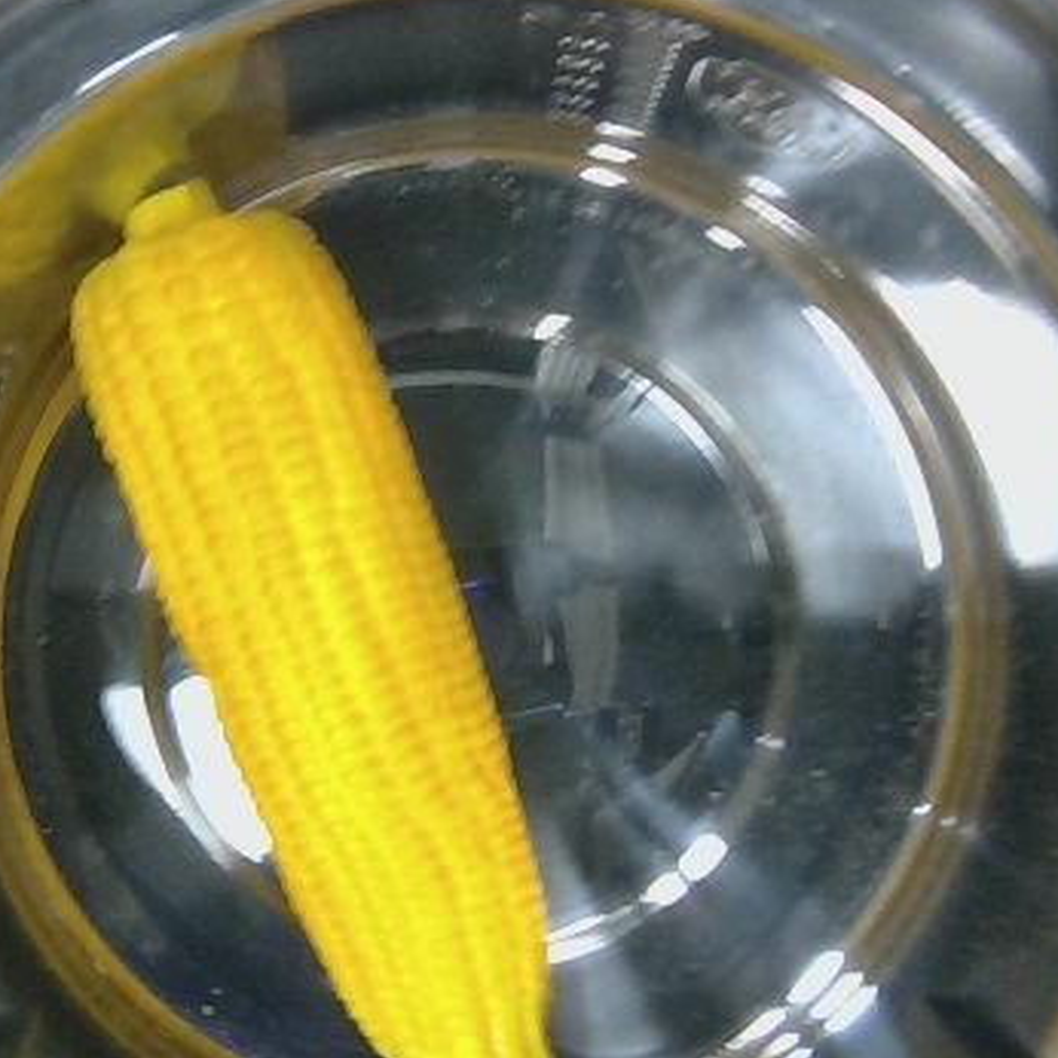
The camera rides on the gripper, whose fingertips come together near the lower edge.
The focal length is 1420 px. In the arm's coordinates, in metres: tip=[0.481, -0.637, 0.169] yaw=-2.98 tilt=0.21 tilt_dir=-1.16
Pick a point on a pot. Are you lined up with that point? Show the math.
Pot: at (839, 347)
Going straight down, the gripper lands at: (462, 915)
Gap right in the image ≈ 0.075 m
Gap up in the image ≈ 0.101 m
Image right, in the arm's axes = (cos(yaw), sin(yaw)) = (cos(-2.98), sin(-2.98)) = (-0.987, -0.161)
Image up, in the arm's axes = (-sin(yaw), cos(yaw)) = (0.161, -0.987)
Move = gap right · image right + gap up · image up = 0.075 · (-0.987, -0.161) + 0.101 · (0.161, -0.987) = (-0.058, -0.112) m
Goal = tip + move = (0.481, -0.637) + (-0.058, -0.112) = (0.423, -0.749) m
Distance to move = √((-0.058)² + (-0.112)²) = 0.126 m
Lined up (within 0.02 m)? 0.126 ≥ 0.02, so no
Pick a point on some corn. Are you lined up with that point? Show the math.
Corn: at (255, 444)
Going straight down, the gripper lands at: (462, 915)
Gap right in the image ≈ -0.032 m
Gap up in the image ≈ 0.078 m
Image right, in the arm's axes = (cos(yaw), sin(yaw)) = (cos(-2.98), sin(-2.98)) = (-0.987, -0.161)
Image up, in the arm's axes = (-sin(yaw), cos(yaw)) = (0.161, -0.987)
Move = gap right · image right + gap up · image up = -0.032 · (-0.987, -0.161) + 0.078 · (0.161, -0.987) = (0.044, -0.072) m
Goal = tip + move = (0.481, -0.637) + (0.044, -0.072) = (0.525, -0.709) m
Distance to move = √(0.044² + (-0.072)²) = 0.084 m
Lined up (within 0.02 m)? 0.084 ≥ 0.02, so no
